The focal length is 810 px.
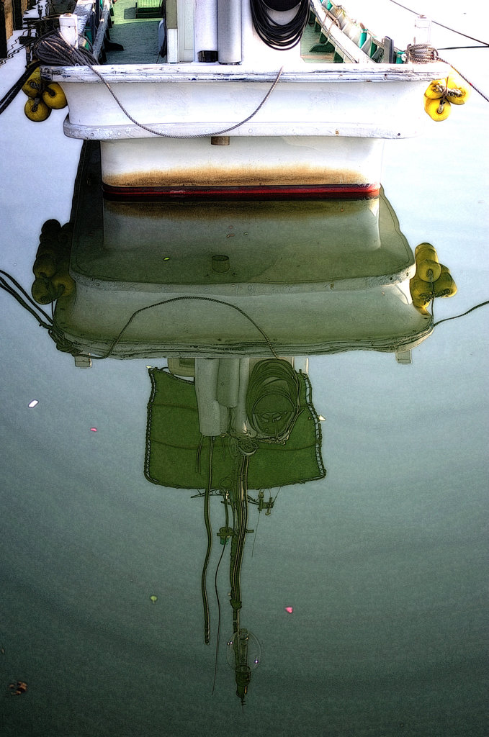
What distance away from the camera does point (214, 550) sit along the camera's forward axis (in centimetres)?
293

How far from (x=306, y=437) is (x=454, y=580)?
0.96 m

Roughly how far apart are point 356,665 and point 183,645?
0.54 metres

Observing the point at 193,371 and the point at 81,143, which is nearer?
the point at 193,371

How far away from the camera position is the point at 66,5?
8570 mm

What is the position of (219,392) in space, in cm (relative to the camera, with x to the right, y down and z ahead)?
(-12, 11, 371)

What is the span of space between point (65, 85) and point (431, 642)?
3945 millimetres

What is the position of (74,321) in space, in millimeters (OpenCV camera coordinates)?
(-923, -256, 4383)

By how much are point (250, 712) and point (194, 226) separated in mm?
3580

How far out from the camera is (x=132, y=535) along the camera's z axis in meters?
2.99

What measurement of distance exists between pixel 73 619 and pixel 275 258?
9.27 ft

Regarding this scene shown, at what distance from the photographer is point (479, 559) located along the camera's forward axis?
2.90 meters

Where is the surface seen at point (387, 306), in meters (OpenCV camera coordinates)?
(0.80, -0.35, 4.50)

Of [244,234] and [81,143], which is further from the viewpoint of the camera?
[81,143]

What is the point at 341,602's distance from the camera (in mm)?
2707

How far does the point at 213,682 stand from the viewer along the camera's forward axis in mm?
2420

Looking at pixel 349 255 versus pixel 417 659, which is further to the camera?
pixel 349 255

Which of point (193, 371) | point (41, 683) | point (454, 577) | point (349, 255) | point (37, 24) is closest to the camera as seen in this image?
point (41, 683)

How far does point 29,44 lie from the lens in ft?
20.3

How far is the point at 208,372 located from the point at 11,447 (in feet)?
3.13

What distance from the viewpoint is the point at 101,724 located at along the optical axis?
2273 mm

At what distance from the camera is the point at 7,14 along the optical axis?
9.95 metres

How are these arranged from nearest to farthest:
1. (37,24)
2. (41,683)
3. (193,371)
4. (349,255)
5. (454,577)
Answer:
1. (41,683)
2. (454,577)
3. (193,371)
4. (349,255)
5. (37,24)
